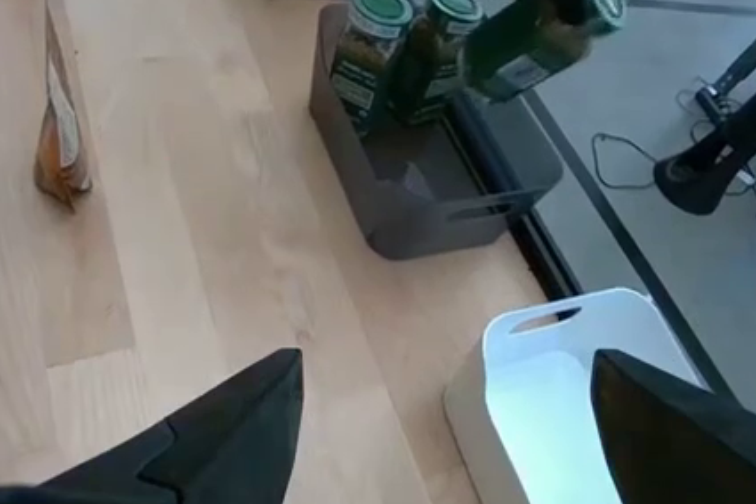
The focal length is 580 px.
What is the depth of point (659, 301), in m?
1.72
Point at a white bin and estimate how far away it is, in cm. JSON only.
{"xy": [516, 399], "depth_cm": 39.5}
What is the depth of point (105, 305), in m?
0.35
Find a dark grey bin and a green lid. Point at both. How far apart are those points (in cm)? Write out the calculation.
Dark grey bin: at (433, 207), depth ≈ 38.0 cm
Green lid: at (381, 6), depth ≈ 40.2 cm
Gap across the image ≈ 14.8 cm
Depth gap = 40.2 − 38.0 = 2.2 cm
Distance = √(gap across the image² + depth gap²) = √(14.8² + 2.2²) = 15.0 cm
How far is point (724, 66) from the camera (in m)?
2.72
